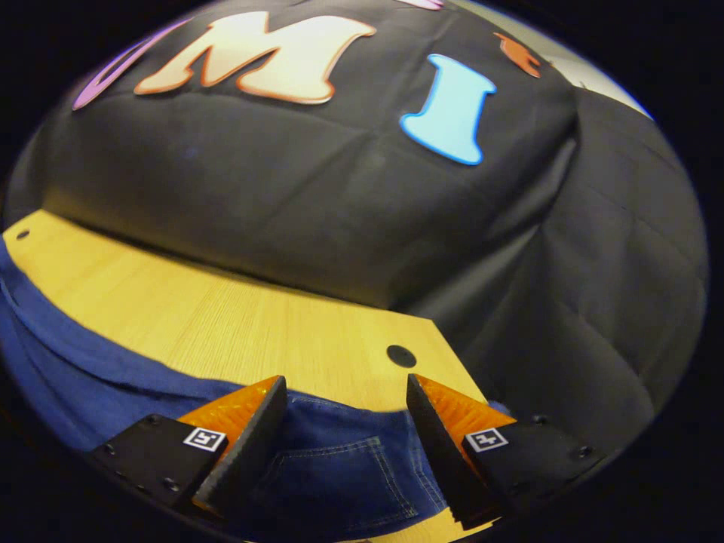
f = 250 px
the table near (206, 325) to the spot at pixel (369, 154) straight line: 361 millimeters.
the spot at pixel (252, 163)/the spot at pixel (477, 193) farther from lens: The spot at pixel (477, 193).
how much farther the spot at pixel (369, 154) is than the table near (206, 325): 75 millimeters.
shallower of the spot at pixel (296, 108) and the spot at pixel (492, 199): The spot at pixel (296, 108).
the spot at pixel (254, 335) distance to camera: 281 millimeters.
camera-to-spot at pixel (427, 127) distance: 327 millimeters.
